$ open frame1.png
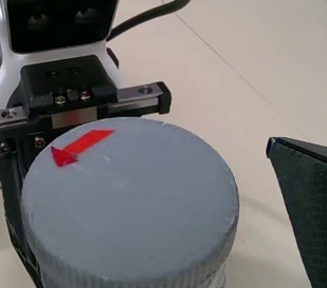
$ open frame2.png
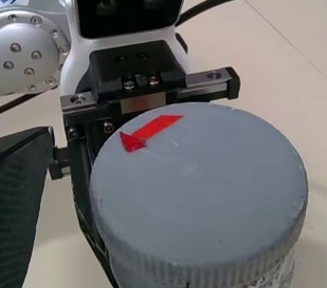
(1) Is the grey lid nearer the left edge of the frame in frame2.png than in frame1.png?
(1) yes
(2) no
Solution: 2
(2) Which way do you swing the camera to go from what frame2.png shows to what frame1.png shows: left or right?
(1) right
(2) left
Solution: 1
